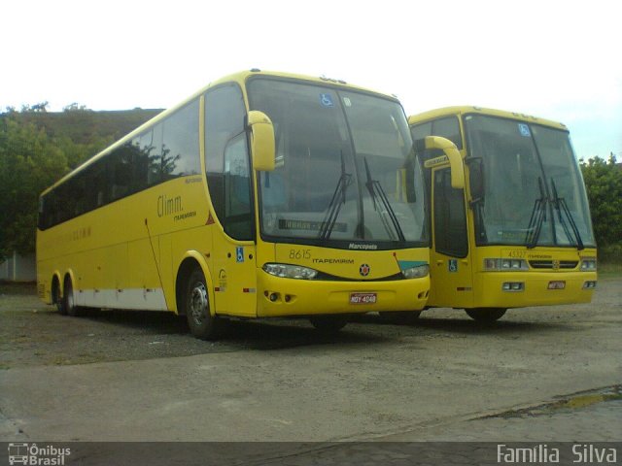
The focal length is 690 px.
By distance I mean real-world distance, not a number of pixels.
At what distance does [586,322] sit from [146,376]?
355 inches

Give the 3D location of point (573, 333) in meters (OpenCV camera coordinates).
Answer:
(4.21, 1.61, 11.02)

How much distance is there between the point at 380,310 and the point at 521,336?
2.91m

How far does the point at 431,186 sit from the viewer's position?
11.8 metres

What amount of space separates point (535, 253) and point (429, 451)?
715cm

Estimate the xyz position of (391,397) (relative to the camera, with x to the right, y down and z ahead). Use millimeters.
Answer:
(717, 1473, 6152)

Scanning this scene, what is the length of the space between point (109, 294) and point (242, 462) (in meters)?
10.9

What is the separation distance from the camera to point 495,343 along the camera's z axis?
9.79 m

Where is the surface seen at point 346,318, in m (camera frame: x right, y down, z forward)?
(0.57, 1.37, 10.99)

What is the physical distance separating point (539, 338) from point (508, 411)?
16.9 ft

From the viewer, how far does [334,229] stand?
888cm

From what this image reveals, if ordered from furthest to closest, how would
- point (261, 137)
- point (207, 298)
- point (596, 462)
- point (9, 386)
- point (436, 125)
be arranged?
point (436, 125) > point (207, 298) > point (261, 137) > point (9, 386) > point (596, 462)

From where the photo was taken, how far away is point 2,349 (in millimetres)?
9367

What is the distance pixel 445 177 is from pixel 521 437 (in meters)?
7.23

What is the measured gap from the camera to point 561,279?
11.1 metres

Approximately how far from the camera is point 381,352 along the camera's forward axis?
29.0ft

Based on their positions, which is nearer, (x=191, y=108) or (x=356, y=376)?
(x=356, y=376)

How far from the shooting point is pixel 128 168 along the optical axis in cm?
1362

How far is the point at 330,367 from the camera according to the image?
7.68 metres

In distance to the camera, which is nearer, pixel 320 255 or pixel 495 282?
pixel 320 255

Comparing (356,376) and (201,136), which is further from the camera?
(201,136)

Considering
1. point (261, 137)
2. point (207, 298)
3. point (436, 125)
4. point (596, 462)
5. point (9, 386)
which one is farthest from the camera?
point (436, 125)

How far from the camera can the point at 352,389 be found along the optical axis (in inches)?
255
